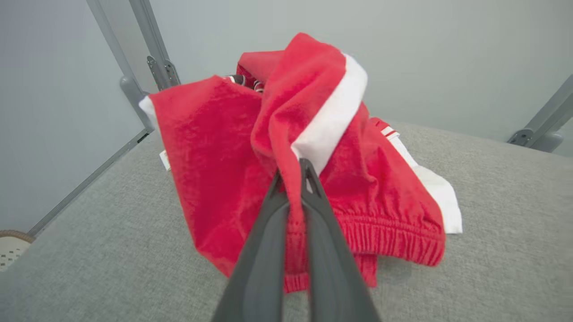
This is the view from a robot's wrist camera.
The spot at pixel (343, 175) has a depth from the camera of 11.1 cm.
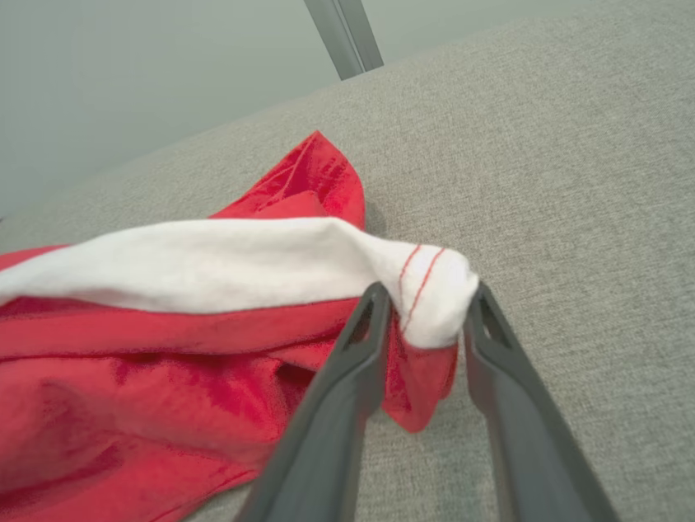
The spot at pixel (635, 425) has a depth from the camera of 10.5 cm.
